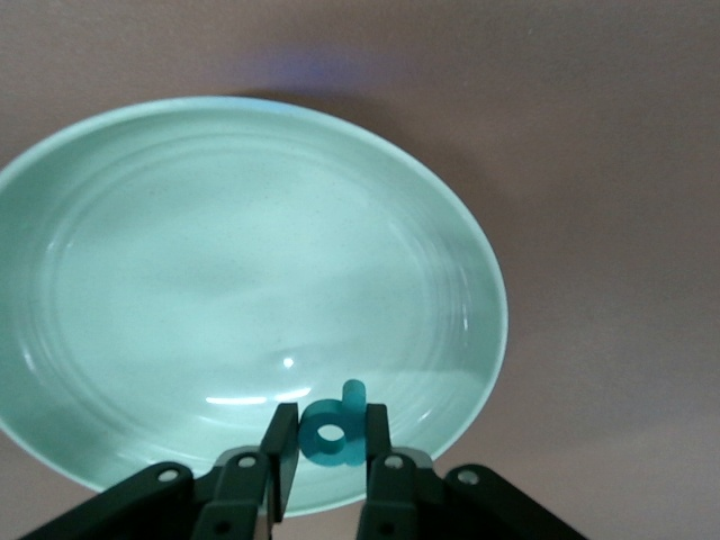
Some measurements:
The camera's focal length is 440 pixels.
Measured from the camera, is pixel [158, 90] farther than pixel [681, 261]?
A) Yes B) No
B)
Which is closest to the camera between pixel [357, 180] and pixel [232, 375]?
A) pixel [357, 180] B) pixel [232, 375]
A)
Can you tell how far pixel [317, 163] is from the camera?
A) 286 millimeters B) 556 millimeters C) 1082 millimeters D) 147 millimeters
D)
Camera-to-pixel [464, 179] range?
A) 271 millimeters B) 161 millimeters
B)
